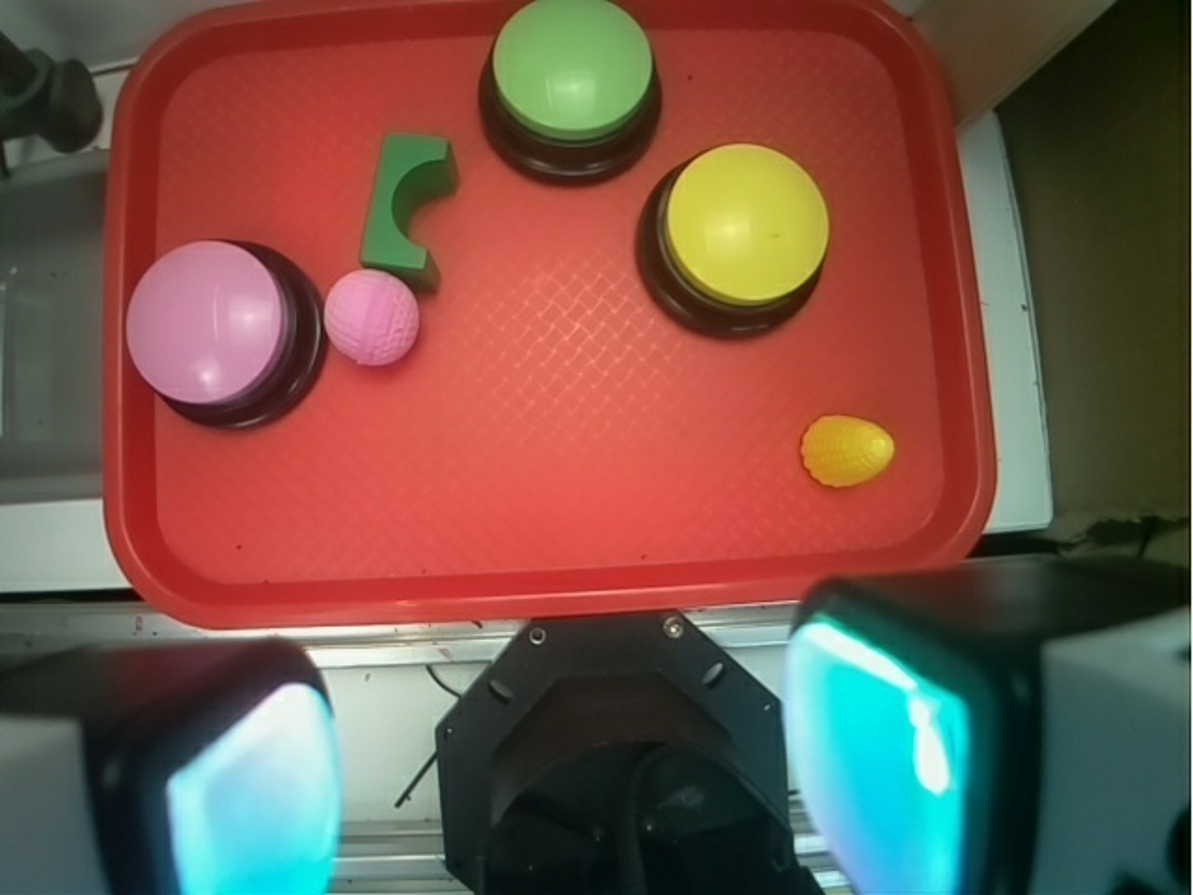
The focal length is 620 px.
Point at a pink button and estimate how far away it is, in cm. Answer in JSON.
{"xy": [211, 323], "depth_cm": 25.1}
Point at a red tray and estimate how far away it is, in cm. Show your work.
Pixel: (562, 541)
Edge pixels: (107, 314), (977, 314)
Apparent span = 977 - 107 = 870 px
Physical span ≈ 40.8 cm
Depth = focal length × physical span / apparent span = 620 × 40.8 / 870 = 29.1 cm
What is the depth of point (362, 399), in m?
0.285
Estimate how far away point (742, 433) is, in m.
0.290
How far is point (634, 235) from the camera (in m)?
0.294
